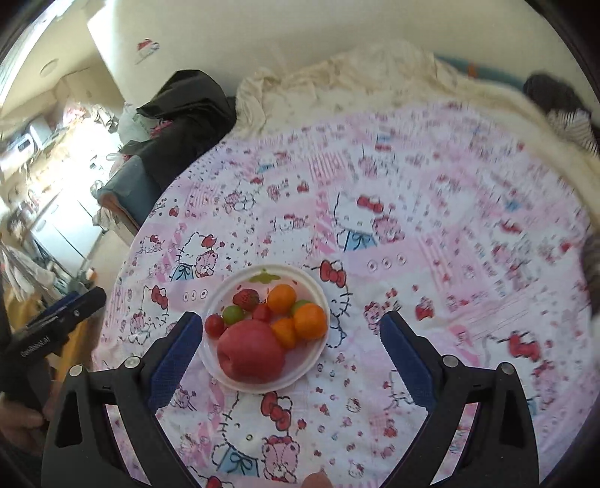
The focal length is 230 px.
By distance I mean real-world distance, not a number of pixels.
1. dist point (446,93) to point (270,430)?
1226 mm.
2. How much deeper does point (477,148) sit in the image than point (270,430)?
195 mm.
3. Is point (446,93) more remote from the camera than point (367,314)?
Yes.
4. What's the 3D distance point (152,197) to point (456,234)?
755 mm.
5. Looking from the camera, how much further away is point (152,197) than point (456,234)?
308 mm.
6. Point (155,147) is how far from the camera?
644 mm.
